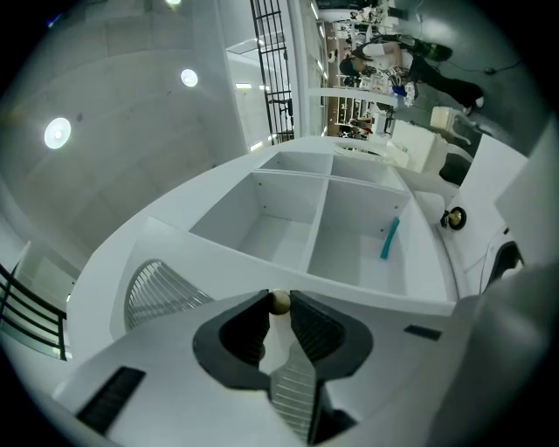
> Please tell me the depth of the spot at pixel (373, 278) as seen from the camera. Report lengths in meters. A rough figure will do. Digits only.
0.40
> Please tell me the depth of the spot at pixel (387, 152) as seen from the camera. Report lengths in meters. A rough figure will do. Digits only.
1.23
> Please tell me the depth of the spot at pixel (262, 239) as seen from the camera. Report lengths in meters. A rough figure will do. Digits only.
0.58
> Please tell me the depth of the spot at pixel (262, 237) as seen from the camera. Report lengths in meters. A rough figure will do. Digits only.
0.59
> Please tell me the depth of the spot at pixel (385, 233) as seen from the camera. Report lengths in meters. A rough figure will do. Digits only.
0.48
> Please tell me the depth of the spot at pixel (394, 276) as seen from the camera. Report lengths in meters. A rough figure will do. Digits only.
0.37
